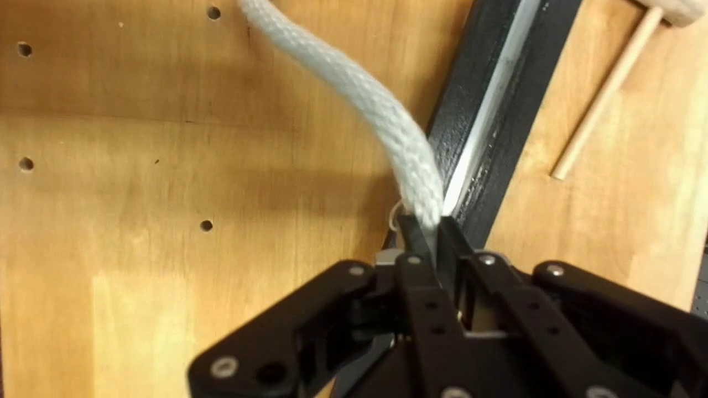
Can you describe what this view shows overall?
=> A black gripper is seen from above over a light wooden surface, with a thick white rope at its fingertips. A dark rail or frame with a pale strip along it runs diagonally across the wood, and a few small round holes are visible on the left. A wooden tool with a thin handle lies in the upper right.
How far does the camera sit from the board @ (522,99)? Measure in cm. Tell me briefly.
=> Approximately 27.4cm.
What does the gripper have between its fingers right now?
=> A white braided rope
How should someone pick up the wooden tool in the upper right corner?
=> Grasp it by its thin, straight handle and lift it gently, since the head may make it top-heavy.
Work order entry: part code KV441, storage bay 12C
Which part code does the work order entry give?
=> KV441
